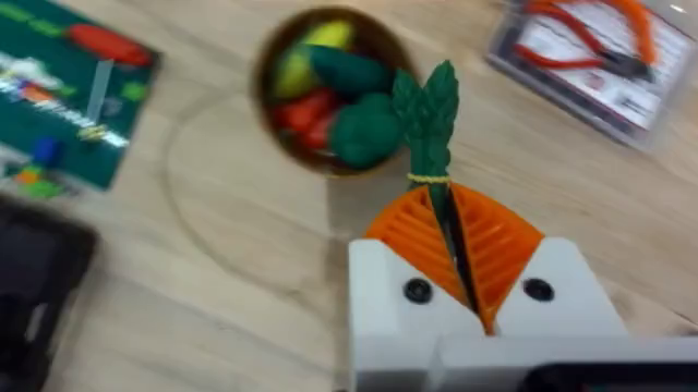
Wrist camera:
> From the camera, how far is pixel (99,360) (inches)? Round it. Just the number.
17
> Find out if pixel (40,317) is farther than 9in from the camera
Yes.
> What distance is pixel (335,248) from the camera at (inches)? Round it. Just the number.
17
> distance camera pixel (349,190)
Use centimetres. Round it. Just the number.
42
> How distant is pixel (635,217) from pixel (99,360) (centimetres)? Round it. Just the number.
59
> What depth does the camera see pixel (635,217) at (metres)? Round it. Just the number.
0.43
